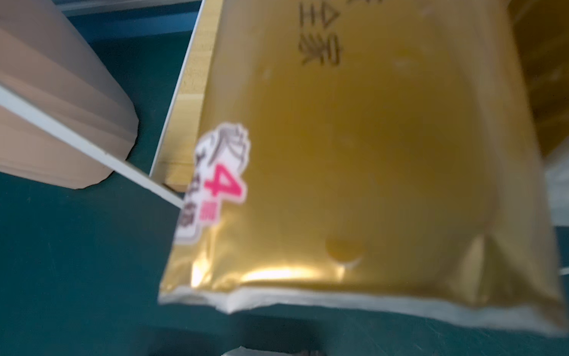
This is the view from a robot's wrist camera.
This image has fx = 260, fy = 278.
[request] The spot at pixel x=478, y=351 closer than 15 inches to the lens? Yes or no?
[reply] yes
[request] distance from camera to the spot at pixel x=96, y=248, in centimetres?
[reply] Roughly 34.0 centimetres.
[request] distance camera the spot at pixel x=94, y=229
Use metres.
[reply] Roughly 0.351 metres from the viewpoint.
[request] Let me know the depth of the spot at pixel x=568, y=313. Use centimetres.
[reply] Estimated at 19.6 centimetres.
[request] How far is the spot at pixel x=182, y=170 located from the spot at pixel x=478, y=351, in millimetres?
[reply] Close to 283 millimetres.
